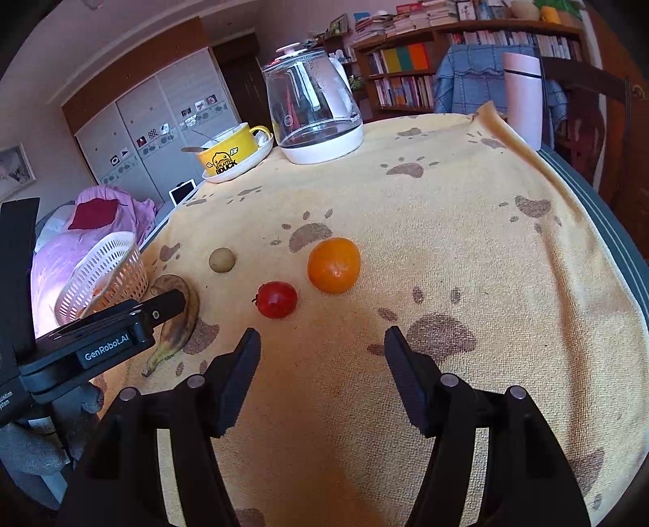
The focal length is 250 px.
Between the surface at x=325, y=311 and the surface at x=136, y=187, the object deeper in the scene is the surface at x=136, y=187.
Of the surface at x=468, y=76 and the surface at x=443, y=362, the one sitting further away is the surface at x=468, y=76.
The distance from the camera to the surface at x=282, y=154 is 46.8cm.
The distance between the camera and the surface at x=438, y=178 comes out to 24.6cm.
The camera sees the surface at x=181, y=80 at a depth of 230.9cm.
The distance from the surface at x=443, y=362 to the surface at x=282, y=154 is 47.0cm.
